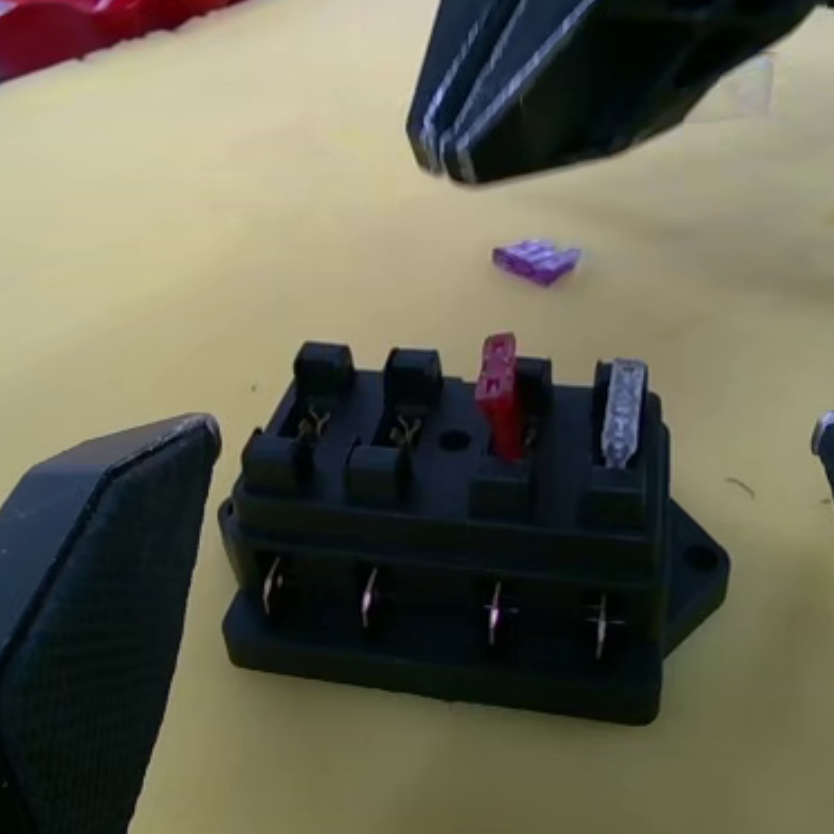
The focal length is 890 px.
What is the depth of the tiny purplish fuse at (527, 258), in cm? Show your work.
Actual size ≈ 2.1 cm
Endpoints: (494, 249), (572, 271)
Apparent size = √((572 - 494)² + (271 - 249)²) = 81 px
Distance = focal length · actual size / apparent size = 890 · 2.1 / 81 = 23.1 cm
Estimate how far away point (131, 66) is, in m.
0.425
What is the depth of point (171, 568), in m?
0.089
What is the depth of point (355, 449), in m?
0.129
